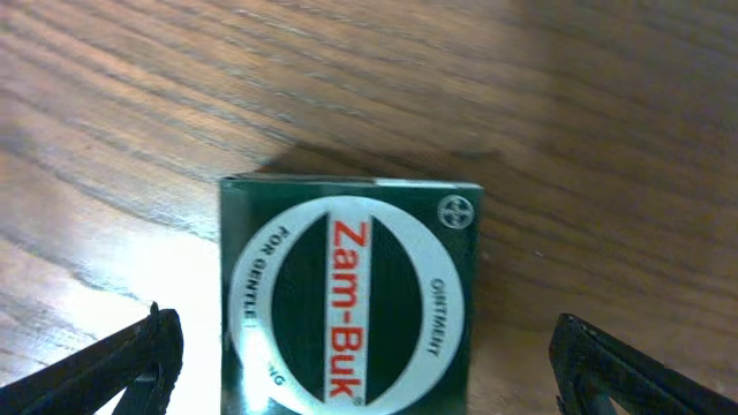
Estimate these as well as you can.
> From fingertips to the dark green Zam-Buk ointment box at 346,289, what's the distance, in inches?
0.7
